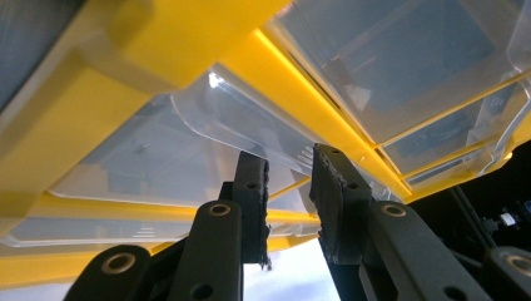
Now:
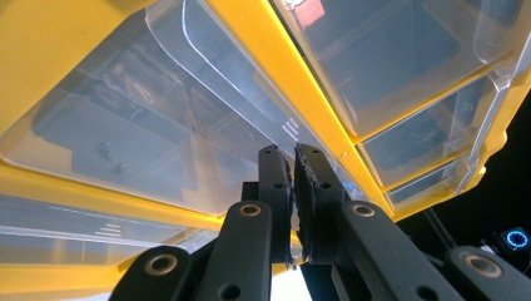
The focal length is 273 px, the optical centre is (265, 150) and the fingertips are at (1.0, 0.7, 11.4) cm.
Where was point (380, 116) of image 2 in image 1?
[399, 124]
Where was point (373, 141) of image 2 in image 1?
[392, 143]
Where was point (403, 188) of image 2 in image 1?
[424, 175]
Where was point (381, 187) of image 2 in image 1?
[399, 175]
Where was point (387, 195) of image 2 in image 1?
[406, 181]
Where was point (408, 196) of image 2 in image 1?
[427, 177]
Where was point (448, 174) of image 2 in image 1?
[471, 157]
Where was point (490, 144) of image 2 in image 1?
[517, 137]
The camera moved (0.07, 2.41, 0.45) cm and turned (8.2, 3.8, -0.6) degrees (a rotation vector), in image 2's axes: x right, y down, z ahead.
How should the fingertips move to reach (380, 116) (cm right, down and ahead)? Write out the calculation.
Match in image 1: (399, 124)
Lens distortion: small
Without the rotation = (399, 124) rotated by (-8.2, -3.8, 0.6) degrees = (377, 165)
Shift in y = 165 − 116 = 49 px
Pixels from centre = 165 − 150 = 15 px
Depth = (focal length × move down − pixels from centre × move ahead) / shift = (273 × 2.41 − 15 × 0.45) / 49 = (657.93 − 6.75) / 49 = 651.18 / 49 = 13.3 cm
Right of the camera = (x − centre x) × depth / focal length = (380 − 265) × 13.3 / 273 = 5.6 cm
Down from the camera = (y − centre y) × depth / focal length = (116 − 150) × 13.3 / 273 = -1.7 cm
From the fingertips = (right, down, depth) − fingertips = (5.6, -1.7, 13.3) − (1.0, 0.7, 11.4) = (4.6, -2.4, 1.9) cm
Between the fingers? no
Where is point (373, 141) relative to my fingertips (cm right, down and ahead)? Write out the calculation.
Match in image 1: (392, 143)
Lens distortion: small
Without the rotation = (392, 143) rotated by (-8.2, -3.8, 0.6) degrees = (371, 183)
Shift in y = 183 − 141 = 42 px
Pixels from centre = 183 − 150 = 33 px
Depth = (focal length × move down − pixels from centre × move ahead) / shift = (273 × 2.41 − 33 × 0.45) / 42 = (657.93 − 14.85) / 42 = 643.08 / 42 = 15.3 cm
Right of the camera = (x − centre x) × depth / focal length = (373 − 265) × 15.3 / 273 = 6.1 cm
Down from the camera = (y − centre y) × depth / focal length = (141 − 150) × 15.3 / 273 = -0.5 cm
From the fingertips = (right, down, depth) − fingertips = (6.1, -0.5, 15.3) − (1.0, 0.7, 11.4) = (5.1, -1.2, 3.9) cm
Between the fingers? no
